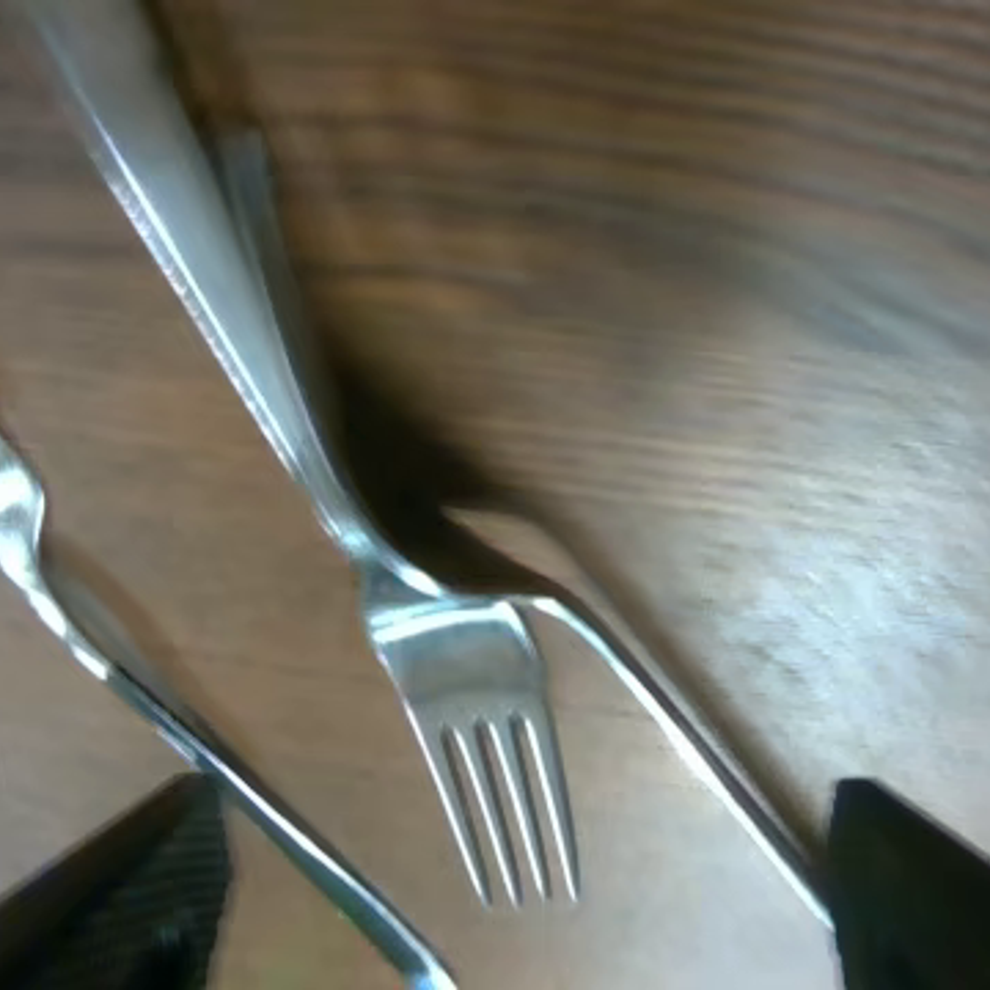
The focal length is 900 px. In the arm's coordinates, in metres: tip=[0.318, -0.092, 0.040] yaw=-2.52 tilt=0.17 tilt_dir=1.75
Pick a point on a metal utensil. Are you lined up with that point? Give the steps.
Metal utensil: pixel (449, 633)
Spot straight below the gripper: (542, 538)
Gap right in the picture ≈ -0.015 m
Gap up in the picture ≈ -0.021 m
Picture right, in the arm's axes = (cos(yaw), sin(yaw)) = (cos(-2.52), sin(-2.52)) = (-0.813, -0.582)
Picture up, in the arm's axes = (-sin(yaw), cos(yaw)) = (0.582, -0.813)
Move = gap right × picture right + gap up × picture up = -0.015 × (-0.813, -0.582) + (-0.021) × (0.582, -0.813) = (0.000, 0.026) m
Target = tip + move = (0.318, -0.092) + (0.000, 0.026) = (0.318, -0.066) m
Length of the move = √(0.000² + 0.026²) = 0.026 m
Lined up (within 0.02 m)? 0.026 ≥ 0.02, so no
